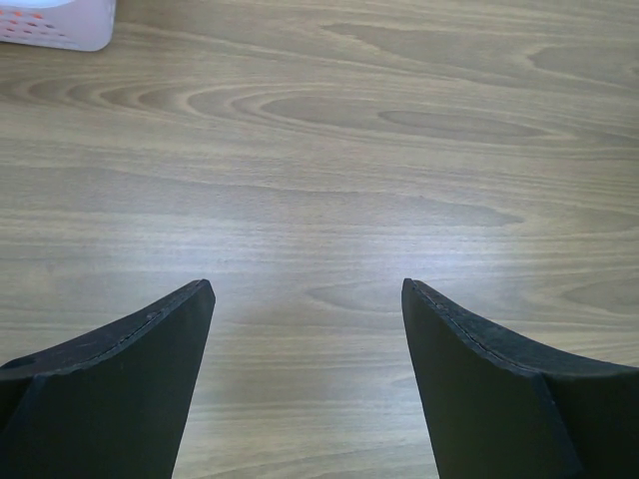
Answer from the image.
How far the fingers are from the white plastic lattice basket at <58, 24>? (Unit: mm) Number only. 238
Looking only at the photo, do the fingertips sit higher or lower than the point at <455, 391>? higher
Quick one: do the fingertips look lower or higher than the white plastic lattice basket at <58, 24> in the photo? lower
